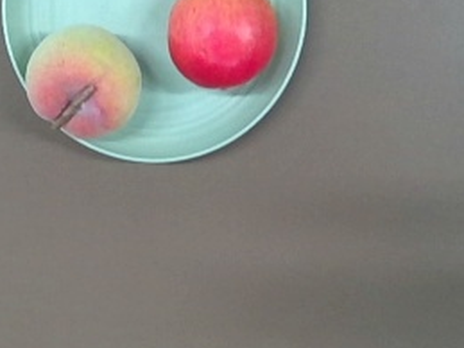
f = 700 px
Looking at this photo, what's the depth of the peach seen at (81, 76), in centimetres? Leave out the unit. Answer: 47.2
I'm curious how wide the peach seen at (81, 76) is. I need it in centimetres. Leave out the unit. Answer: 8.0
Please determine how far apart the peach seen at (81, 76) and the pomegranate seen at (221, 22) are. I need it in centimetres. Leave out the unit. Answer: 10.1
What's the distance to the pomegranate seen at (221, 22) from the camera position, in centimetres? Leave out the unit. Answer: 46.1
